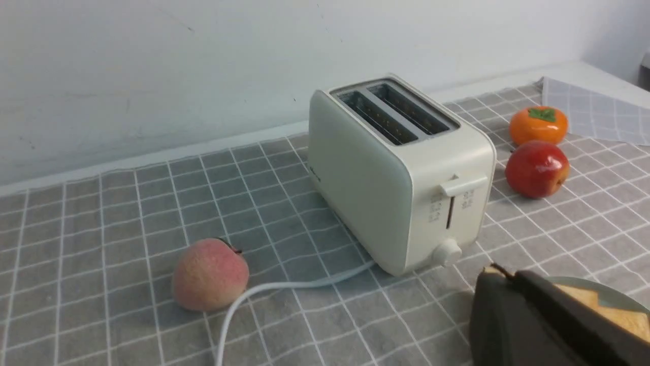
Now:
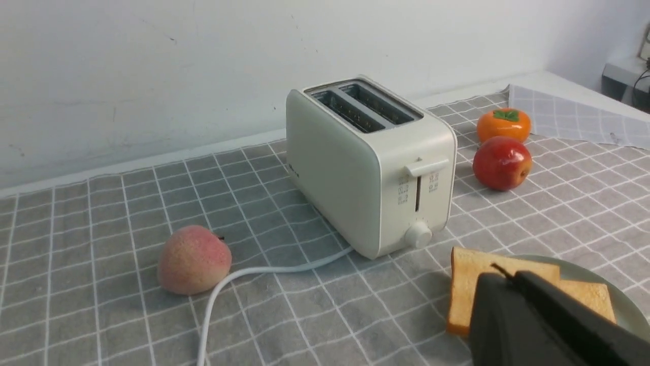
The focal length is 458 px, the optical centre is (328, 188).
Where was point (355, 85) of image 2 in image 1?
[384, 85]
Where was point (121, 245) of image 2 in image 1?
[134, 250]
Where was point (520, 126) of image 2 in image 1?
[556, 127]
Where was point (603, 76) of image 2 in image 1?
[642, 66]
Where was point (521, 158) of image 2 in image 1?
[559, 166]
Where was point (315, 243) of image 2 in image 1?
[335, 253]
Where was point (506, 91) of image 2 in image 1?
[539, 84]
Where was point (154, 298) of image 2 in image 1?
[168, 312]
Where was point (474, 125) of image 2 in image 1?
[506, 122]
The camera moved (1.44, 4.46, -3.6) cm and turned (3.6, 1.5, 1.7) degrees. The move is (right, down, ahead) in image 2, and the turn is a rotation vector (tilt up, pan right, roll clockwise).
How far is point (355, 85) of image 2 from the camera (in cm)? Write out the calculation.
In image 1: (384, 85)
Lens distortion: small
With the camera's turn undone = (384, 85) rotated by (-3.6, -1.5, -1.7) degrees = (369, 114)
Parallax in y = 114 - 85 = 29 px
Pixels from centre = 114 - 188 = -74 px
Depth = (focal length · move down - pixels from centre · move ahead) / parallax = (458 · 4.46 - (-74) · (-3.6)) / 29 = (2042.68 - 266.4) / 29 = 1776.28 / 29 = 61.3 cm
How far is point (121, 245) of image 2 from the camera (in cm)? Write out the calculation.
In image 1: (134, 250)
Lens distortion: small
With the camera's turn undone = (134, 250) rotated by (-3.6, -1.5, -1.7) degrees = (120, 287)
Parallax in y = 287 - 245 = 42 px
Pixels from centre = 287 - 188 = 99 px
Depth = (focal length · move down - pixels from centre · move ahead) / parallax = (458 · 4.46 - 99 · (-3.6)) / 42 = (2042.68 - (-356.4)) / 42 = 2399.08 / 42 = 57.1 cm
